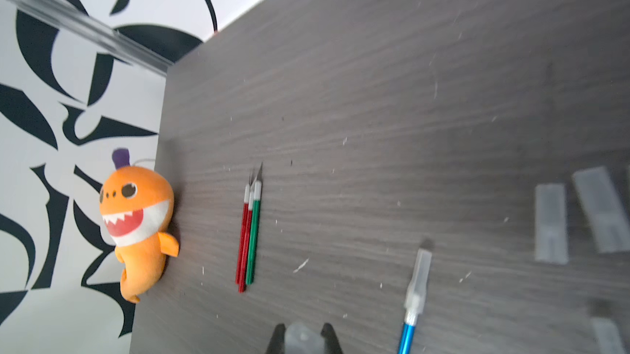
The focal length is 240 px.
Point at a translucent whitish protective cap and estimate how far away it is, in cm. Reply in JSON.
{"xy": [415, 302], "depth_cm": 17.2}
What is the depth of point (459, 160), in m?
0.176
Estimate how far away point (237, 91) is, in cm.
38.3
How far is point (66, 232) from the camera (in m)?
0.484
